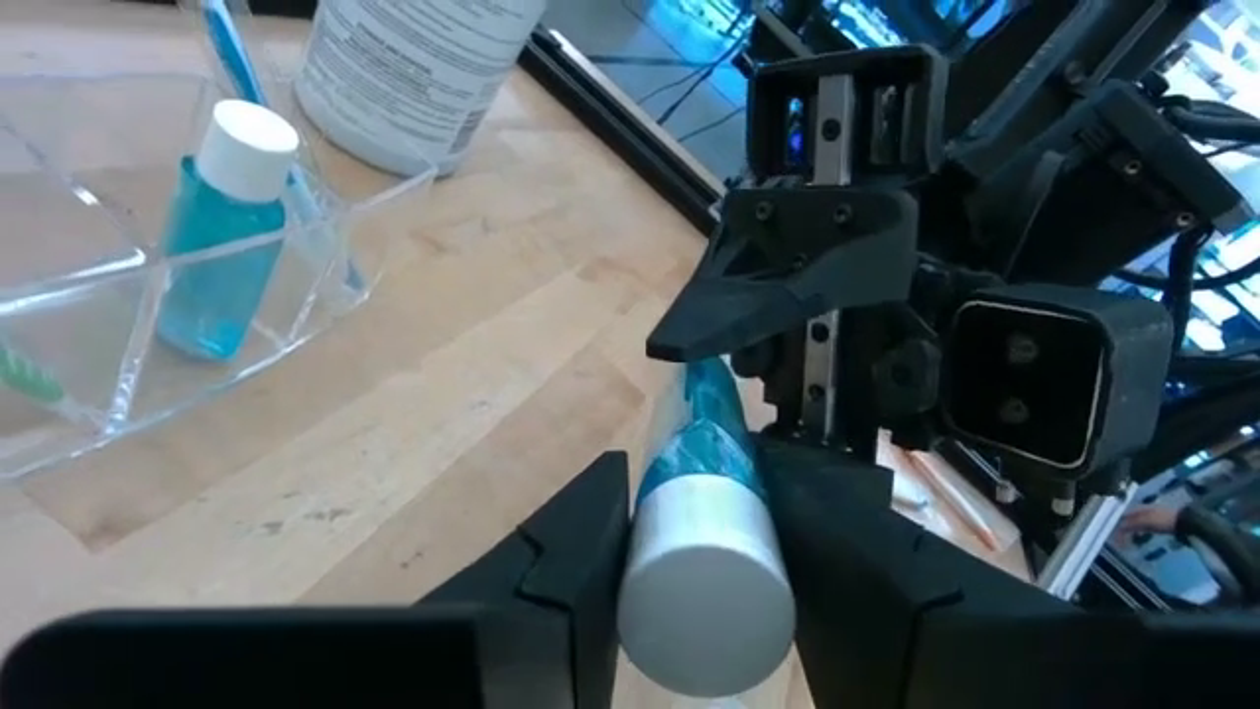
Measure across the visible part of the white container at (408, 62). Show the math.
Physical size ≈ 11.2 cm
Edge pixels: (296, 87), (499, 87)
Apparent size = 499 - 296 = 203 px
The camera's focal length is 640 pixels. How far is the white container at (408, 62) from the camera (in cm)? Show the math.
Distance from the camera = focal length · physical size / apparent size = 640 · 11.2 / 203 = 35.3 cm
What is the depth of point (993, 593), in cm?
6.0
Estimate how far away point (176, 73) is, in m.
0.319
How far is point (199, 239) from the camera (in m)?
0.185
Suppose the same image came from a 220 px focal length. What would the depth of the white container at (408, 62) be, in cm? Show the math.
Distance from the camera = focal length · physical size / apparent size = 220 · 11.2 / 203 = 12.1 cm
